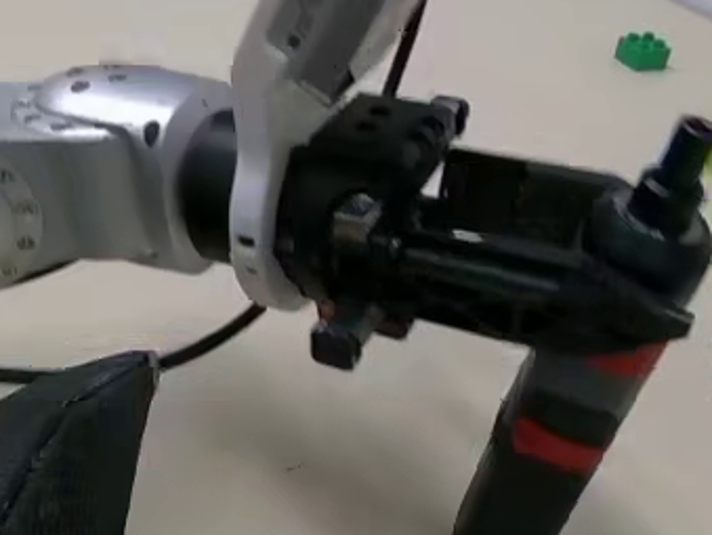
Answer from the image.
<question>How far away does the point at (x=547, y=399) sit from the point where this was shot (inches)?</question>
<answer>roughly 8.8in</answer>
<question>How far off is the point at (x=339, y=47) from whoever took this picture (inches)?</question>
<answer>roughly 7.4in</answer>
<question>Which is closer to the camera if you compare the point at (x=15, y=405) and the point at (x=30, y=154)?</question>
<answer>the point at (x=15, y=405)</answer>
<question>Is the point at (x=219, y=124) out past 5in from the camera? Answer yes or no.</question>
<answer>yes</answer>
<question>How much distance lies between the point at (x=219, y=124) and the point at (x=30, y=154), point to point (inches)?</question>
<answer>roughly 2.0in</answer>
